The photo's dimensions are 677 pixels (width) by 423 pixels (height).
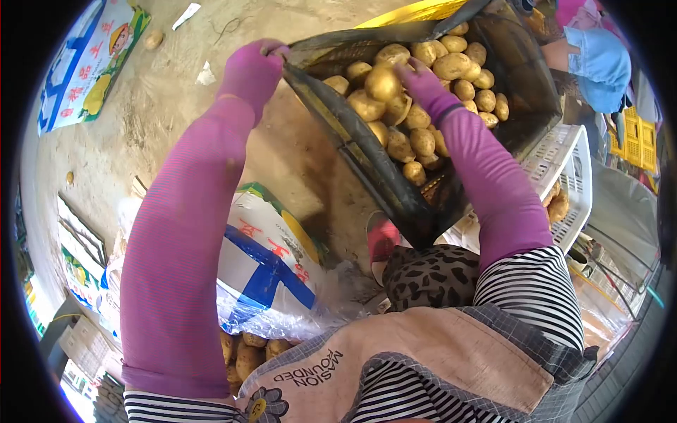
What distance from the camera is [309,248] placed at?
468mm

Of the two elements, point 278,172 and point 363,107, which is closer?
point 363,107

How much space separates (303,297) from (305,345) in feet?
0.30

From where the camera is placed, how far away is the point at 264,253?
30.0 centimetres

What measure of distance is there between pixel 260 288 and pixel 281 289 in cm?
4.2

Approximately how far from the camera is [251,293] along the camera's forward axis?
0.760ft

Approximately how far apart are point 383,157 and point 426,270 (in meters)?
0.18

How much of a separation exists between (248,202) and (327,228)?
26.2cm

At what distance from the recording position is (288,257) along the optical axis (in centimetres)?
34.3

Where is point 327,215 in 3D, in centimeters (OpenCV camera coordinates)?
(-4.9, -0.1, 58.7)

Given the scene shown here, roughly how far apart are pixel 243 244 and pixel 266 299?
0.09 m

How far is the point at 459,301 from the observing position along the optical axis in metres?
0.23

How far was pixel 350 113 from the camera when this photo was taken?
281mm

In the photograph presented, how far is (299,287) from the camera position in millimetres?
324

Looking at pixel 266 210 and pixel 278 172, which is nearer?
pixel 266 210

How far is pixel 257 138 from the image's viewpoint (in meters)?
0.50

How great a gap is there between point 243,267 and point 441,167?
1.588ft

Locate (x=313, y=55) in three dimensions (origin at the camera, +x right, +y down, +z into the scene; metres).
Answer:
(-0.047, -0.239, 0.256)

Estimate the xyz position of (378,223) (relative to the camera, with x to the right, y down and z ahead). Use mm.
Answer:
(89, 22, 579)

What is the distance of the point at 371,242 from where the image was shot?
0.59 metres
